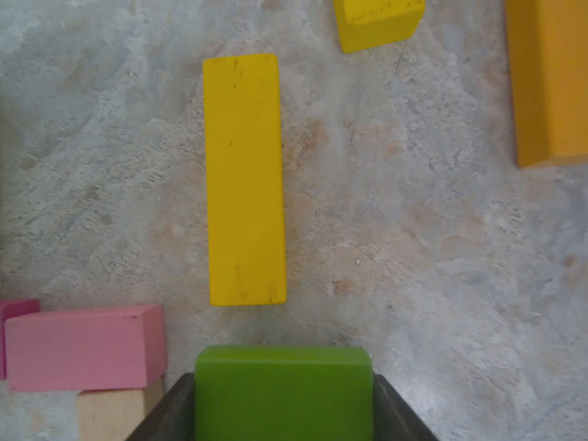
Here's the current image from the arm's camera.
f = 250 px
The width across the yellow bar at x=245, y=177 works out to 3 cm.
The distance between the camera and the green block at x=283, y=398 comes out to 8 cm.
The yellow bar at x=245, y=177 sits 10 cm from the camera.
